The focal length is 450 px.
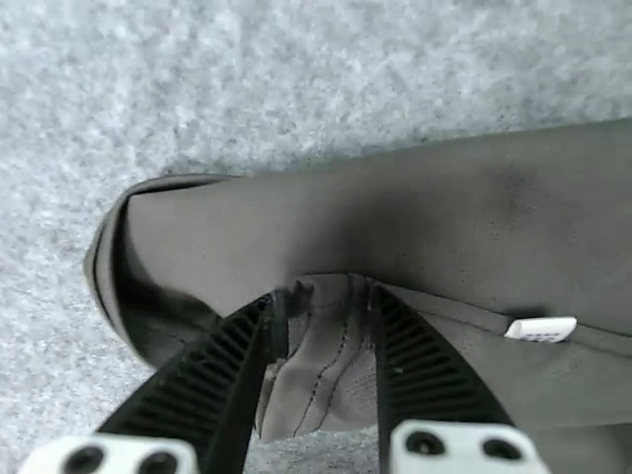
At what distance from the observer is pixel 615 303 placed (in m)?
0.133

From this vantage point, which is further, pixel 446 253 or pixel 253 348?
pixel 446 253

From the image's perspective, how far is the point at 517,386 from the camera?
0.473ft

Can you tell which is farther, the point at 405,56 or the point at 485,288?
the point at 485,288

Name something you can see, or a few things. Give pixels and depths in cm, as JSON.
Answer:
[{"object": "white tag", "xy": [538, 329], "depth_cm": 13.6}]

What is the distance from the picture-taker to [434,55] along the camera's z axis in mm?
114

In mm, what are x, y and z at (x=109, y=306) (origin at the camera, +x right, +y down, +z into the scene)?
(-60, 23, 138)

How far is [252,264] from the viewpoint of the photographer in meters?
0.135

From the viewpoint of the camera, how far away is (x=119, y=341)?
6.77 inches

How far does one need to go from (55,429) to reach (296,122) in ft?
0.603

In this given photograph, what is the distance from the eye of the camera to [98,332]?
0.556ft

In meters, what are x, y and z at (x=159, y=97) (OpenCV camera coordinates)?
(-0.039, -0.036, 0.120)

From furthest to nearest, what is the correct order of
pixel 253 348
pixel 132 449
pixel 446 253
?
pixel 446 253, pixel 253 348, pixel 132 449

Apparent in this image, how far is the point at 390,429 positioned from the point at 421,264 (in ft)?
0.204

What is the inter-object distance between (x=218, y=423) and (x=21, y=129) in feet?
0.327

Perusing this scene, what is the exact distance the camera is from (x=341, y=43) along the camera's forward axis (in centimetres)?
11.3

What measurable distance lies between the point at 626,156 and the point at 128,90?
13.2cm

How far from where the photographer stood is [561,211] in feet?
0.409
